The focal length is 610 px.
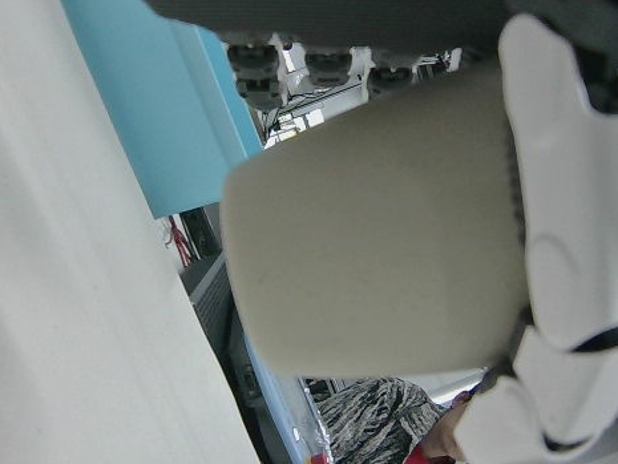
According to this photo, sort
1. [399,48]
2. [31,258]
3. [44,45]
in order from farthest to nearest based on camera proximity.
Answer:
1. [44,45]
2. [31,258]
3. [399,48]

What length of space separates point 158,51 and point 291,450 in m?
0.415

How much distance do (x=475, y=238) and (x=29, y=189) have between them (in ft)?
0.918

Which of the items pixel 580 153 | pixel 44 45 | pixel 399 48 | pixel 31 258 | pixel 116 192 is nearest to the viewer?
pixel 580 153

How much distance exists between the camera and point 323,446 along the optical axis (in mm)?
840

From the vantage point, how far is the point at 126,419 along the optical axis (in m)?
0.338

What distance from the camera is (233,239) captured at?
0.377 feet

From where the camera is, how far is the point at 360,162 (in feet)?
0.350

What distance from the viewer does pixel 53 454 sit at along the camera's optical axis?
264mm

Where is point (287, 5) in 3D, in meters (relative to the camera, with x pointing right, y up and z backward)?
(-0.003, 0.031, -0.083)

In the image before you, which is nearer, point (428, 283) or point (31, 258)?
point (428, 283)

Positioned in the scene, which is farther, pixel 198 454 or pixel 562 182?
pixel 198 454

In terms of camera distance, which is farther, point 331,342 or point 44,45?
point 44,45

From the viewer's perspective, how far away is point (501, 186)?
99 millimetres

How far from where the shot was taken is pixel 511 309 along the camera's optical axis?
0.099m

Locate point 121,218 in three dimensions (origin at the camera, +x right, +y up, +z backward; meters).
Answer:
(-0.130, 0.009, -0.431)

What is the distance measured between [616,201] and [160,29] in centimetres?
46.5

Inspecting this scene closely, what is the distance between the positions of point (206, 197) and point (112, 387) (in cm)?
22.6

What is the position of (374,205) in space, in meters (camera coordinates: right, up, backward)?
(0.011, 0.005, -0.105)

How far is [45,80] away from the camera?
1.266ft

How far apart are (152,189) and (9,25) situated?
0.186 metres

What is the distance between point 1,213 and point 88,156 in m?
0.132

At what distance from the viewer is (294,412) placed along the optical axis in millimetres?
714
